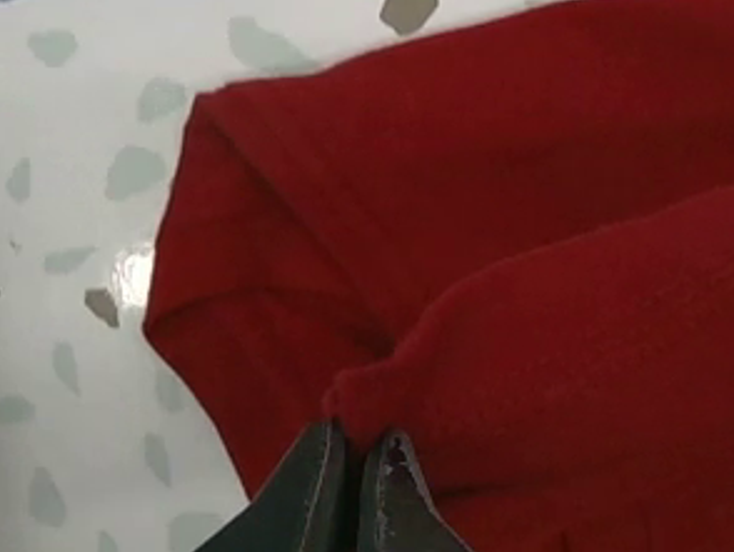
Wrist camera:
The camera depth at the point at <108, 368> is 264 mm.
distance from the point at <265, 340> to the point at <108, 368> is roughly 47 mm
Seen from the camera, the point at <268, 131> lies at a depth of 245 mm.
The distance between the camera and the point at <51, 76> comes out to 268 mm.
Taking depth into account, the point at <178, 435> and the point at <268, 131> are 85 mm apart.
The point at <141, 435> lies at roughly 263 mm from the camera.
